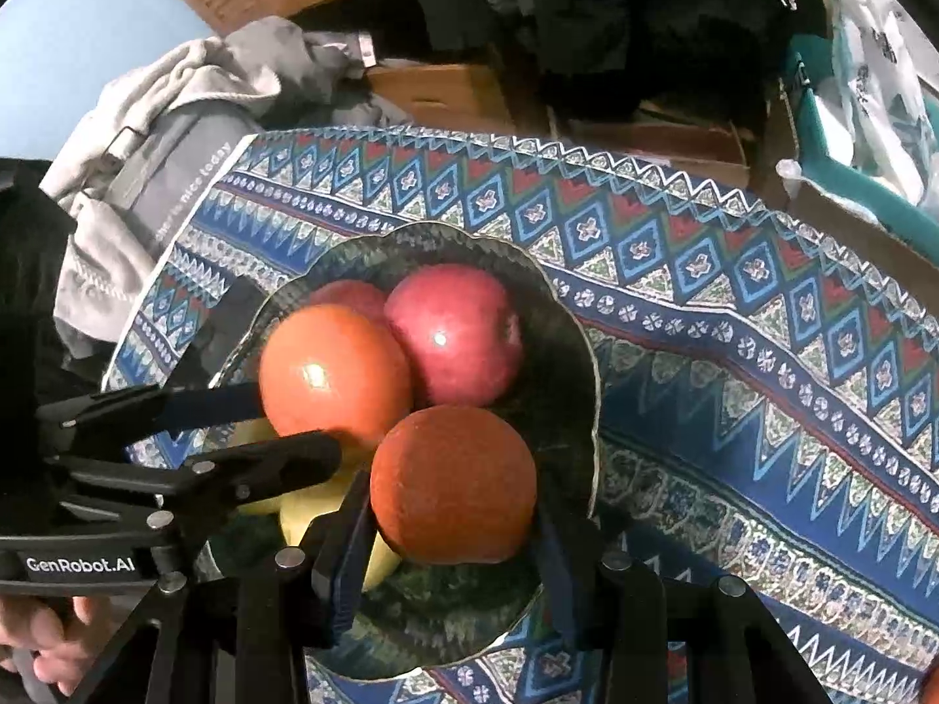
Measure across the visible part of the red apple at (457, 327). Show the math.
True size ≈ 7.0 cm
Opposite edges: (427, 266), (493, 400)
Size in pixels = √((493 - 427)² + (400 - 266)²) = 149 px
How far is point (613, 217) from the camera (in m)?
0.213
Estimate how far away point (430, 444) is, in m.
0.096
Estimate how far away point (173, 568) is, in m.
0.071
